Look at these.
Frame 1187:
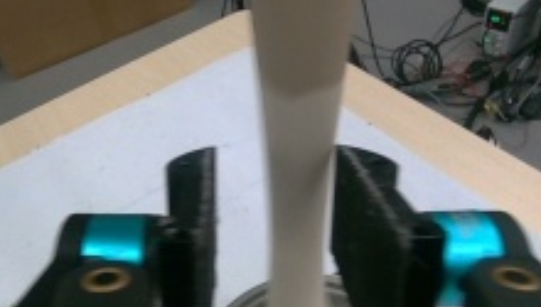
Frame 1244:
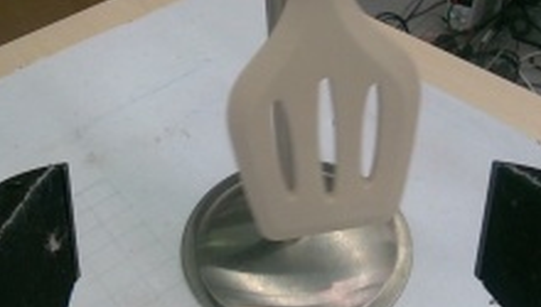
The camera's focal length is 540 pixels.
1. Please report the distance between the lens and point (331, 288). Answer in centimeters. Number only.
32.1
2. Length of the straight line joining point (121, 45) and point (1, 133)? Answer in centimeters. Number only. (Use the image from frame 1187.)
144.0
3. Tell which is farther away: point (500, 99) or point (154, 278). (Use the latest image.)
point (500, 99)
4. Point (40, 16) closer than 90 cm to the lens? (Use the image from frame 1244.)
No
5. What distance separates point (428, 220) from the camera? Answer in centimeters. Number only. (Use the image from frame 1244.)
36.1
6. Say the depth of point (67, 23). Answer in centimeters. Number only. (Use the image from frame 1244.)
62.7
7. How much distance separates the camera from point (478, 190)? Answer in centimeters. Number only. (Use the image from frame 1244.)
37.7
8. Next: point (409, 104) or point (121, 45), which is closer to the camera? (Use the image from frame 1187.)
point (409, 104)
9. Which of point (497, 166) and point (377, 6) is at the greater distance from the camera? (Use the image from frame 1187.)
point (377, 6)
